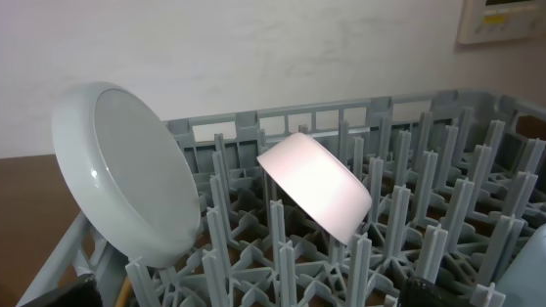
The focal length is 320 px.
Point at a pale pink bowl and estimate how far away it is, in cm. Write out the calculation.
Pixel: (308, 172)
Opposite edges: (279, 143), (359, 223)
Apparent size = √((359 - 279)² + (223 - 143)²) = 113 px
True size ≈ 10.1 cm
Distance = focal length · true size / apparent size = 320 · 10.1 / 113 = 28.6 cm
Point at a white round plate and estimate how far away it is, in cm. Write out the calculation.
Pixel: (126, 171)
Opposite edges: (74, 88), (179, 256)
Apparent size = √((179 - 74)² + (256 - 88)²) = 198 px
True size ≈ 16.3 cm
Distance = focal length · true size / apparent size = 320 · 16.3 / 198 = 26.3 cm
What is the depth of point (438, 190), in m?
0.40
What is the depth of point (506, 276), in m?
0.20
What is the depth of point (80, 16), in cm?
52.2
